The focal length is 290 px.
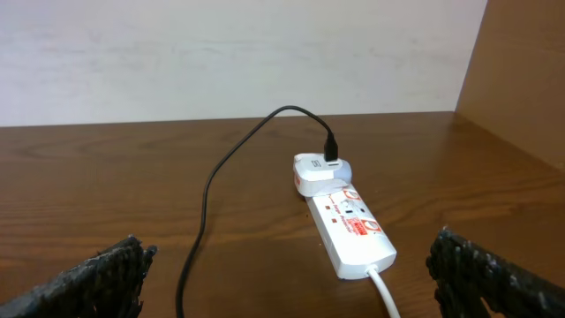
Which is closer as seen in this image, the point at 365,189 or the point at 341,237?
the point at 341,237

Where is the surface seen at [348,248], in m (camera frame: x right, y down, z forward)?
(0.067, 0.090, 0.282)

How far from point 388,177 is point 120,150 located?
44.1 cm

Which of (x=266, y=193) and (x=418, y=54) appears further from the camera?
(x=418, y=54)

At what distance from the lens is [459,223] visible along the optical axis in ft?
1.157

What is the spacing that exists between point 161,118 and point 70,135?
16.2 cm

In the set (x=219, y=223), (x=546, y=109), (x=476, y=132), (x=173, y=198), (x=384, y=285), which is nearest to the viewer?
(x=384, y=285)

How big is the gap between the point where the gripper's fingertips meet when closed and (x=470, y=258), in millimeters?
55

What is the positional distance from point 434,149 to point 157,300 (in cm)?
49.4

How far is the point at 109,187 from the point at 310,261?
29.4 cm

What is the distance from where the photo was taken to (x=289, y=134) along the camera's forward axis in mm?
557

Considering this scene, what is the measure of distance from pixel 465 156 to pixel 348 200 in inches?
11.74

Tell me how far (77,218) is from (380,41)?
60.0 cm

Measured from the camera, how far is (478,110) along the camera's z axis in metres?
0.625

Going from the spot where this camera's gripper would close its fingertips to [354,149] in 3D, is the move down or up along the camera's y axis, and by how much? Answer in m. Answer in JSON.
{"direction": "up", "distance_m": 0.049}

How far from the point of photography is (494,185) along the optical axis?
1.401 ft

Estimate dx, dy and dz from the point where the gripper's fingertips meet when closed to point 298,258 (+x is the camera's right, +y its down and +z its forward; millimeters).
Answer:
(20, 71, 205)

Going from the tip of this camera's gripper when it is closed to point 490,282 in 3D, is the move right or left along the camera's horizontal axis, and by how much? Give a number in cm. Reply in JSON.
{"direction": "right", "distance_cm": 5.1}

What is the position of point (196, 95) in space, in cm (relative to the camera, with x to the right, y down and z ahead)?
(-16.8, -12.4, 57.7)

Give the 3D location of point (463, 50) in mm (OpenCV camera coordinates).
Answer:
(405, -235, 624)

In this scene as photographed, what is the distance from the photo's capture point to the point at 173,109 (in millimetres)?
583

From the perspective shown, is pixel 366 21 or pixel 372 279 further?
pixel 366 21

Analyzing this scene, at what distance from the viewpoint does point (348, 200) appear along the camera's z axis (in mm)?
341

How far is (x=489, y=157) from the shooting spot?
0.499 m

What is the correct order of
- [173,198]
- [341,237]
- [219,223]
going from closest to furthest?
[341,237], [219,223], [173,198]

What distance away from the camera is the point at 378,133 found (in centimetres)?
57.3

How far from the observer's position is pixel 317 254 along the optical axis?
0.306 metres
